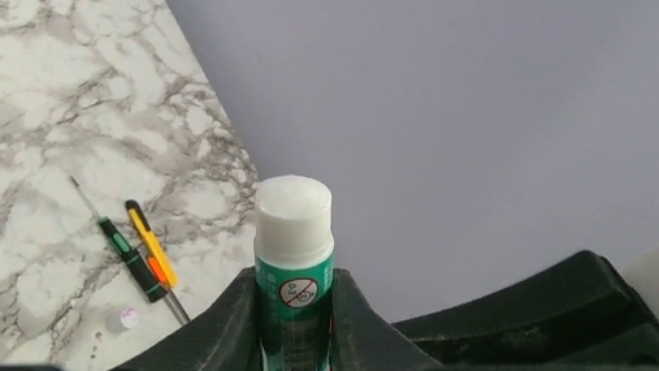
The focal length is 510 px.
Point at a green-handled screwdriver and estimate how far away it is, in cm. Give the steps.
Position in the image: (141, 274)
Opposite edges: (68, 176), (160, 298)
Span in pixels = √((160 - 68)² + (298 - 176)²) = 153 px
Real span ≈ 14.8 cm
Distance from the camera = focal length × real span / span in pixels = 510 × 14.8 / 153 = 49.3 cm
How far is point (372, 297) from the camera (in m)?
0.812
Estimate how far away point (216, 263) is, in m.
0.624
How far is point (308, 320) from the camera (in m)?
0.133
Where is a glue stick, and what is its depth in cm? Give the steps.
Position in the image: (294, 238)
Opposite edges: (258, 285), (330, 285)
Span in pixels = 330 - 258 = 72 px
Real span ≈ 1.8 cm
Distance from the camera = focal length × real span / span in pixels = 510 × 1.8 / 72 = 12.8 cm
